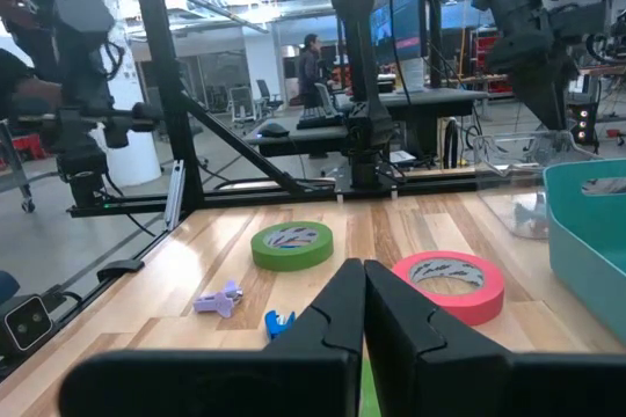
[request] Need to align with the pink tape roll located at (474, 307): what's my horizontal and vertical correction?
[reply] Right 0.130 m; down 0.159 m
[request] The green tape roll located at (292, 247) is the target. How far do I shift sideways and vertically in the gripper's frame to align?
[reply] Left 0.060 m; down 0.176 m
